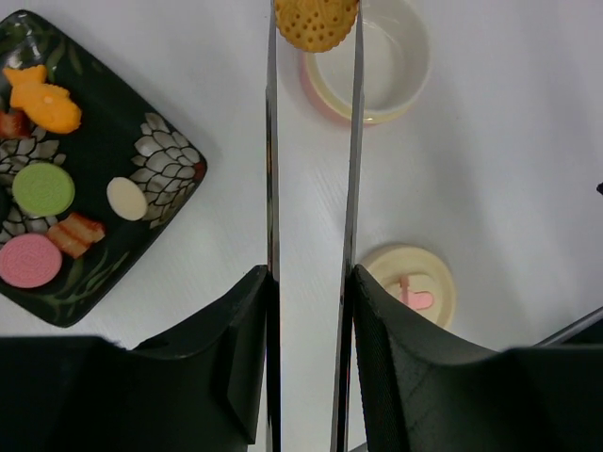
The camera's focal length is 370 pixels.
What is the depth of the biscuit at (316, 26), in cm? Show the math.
True size ~ 4.3 cm
Endpoints: (278, 26), (351, 26)
Apparent size = 351 - 278 = 73 px
Distance from the camera = focal length * true size / apparent size = 370 * 4.3 / 73 = 21.8 cm
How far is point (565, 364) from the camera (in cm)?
3.2
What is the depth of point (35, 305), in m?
0.296
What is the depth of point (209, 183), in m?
0.344
